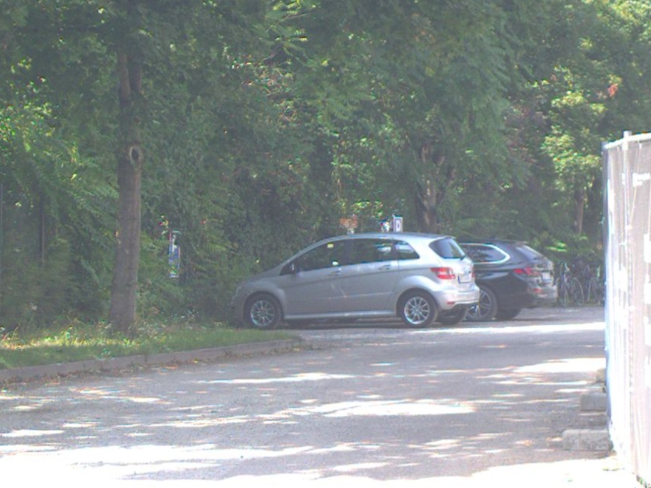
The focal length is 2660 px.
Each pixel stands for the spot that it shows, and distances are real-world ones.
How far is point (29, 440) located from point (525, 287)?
1103 inches

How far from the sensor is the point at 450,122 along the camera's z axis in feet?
181

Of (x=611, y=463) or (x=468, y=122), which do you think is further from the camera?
(x=468, y=122)

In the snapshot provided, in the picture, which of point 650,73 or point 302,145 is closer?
point 302,145

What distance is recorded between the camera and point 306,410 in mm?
21537

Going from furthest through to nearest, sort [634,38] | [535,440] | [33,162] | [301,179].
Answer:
[634,38] → [301,179] → [33,162] → [535,440]

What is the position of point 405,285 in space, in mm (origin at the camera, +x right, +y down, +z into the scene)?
(1332, 689, 44357)

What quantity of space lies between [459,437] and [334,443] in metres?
0.92

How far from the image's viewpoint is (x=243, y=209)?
155ft

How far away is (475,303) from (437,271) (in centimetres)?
83

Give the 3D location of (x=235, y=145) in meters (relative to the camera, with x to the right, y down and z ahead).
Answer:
(-1.51, -1.63, 44.53)

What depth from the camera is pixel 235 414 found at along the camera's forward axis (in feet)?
70.3

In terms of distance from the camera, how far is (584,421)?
20.1 m

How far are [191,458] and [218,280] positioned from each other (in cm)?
2746

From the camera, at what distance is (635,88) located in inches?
2540

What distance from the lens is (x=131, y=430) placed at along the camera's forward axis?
65.6 ft

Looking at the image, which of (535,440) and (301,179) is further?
(301,179)

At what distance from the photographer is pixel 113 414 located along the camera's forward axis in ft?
70.5

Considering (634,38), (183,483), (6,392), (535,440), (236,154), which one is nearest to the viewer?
(183,483)

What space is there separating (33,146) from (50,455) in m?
22.5

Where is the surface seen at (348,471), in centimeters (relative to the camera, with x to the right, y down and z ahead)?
(15, 142, 1682)

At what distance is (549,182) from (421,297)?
63.7 feet

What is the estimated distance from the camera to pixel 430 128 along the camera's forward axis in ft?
184
